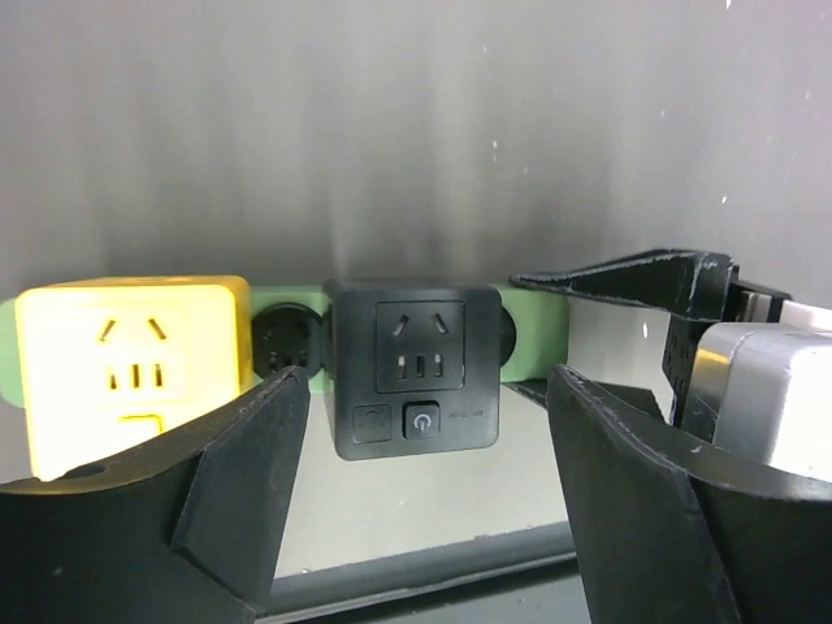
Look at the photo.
narrower than 12cm, the black plug seen at <414, 364>?
Options: No | Yes
Answer:
Yes
Find the real distance, not the image one, between the black plug seen at <414, 364> and the green socket strip seen at <538, 312>.
Options: 4.8cm | 9.9cm | 1.2cm | 2.4cm
Answer:
9.9cm
How far back from the lens is the black plug seen at <414, 364>?
Options: 36.1cm | 17.4cm
Answer:
17.4cm
Which is farther out, the green socket strip or the yellow plug seen at <128, 358>?
Options: the green socket strip | the yellow plug
Answer:
the green socket strip
